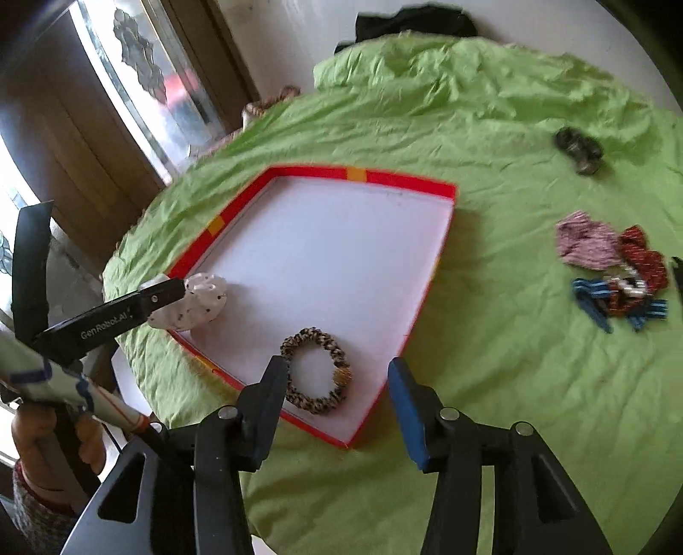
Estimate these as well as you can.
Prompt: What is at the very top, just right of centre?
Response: It is a crumpled piece of black fabric.

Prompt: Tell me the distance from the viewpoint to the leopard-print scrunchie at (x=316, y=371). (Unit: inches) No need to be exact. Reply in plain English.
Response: 7 inches.

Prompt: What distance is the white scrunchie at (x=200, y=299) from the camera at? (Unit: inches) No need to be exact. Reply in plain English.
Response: Close to 8 inches.

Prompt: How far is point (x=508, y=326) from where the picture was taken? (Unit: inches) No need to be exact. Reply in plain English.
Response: Its depth is about 7 inches.

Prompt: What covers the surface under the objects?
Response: A wrinkled green cloth

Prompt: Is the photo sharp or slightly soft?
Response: Slightly soft and grainy

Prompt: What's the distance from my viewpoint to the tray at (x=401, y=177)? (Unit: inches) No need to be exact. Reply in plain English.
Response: 11 inches from the camera.

